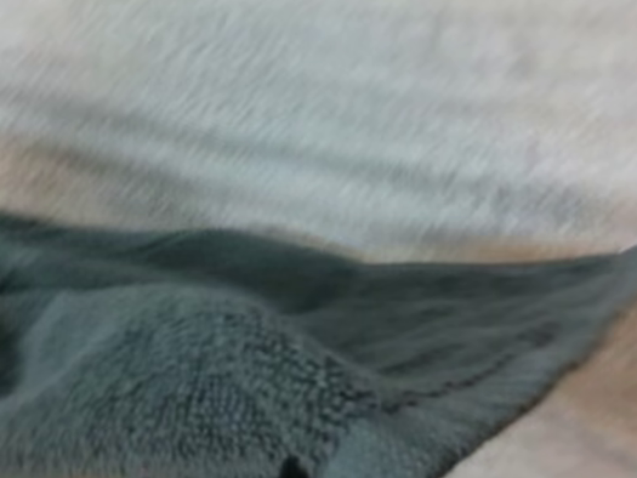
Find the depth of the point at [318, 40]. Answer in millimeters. It's about 405 mm away.
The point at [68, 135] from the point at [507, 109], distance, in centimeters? 27.5 cm or so.
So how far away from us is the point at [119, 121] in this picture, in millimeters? It's roughly 460 mm from the lens.
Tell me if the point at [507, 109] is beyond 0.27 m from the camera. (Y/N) Y
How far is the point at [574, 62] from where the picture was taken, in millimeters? Estimated at 351 mm.
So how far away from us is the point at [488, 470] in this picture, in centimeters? The point at [488, 470] sits about 36.5 cm away.
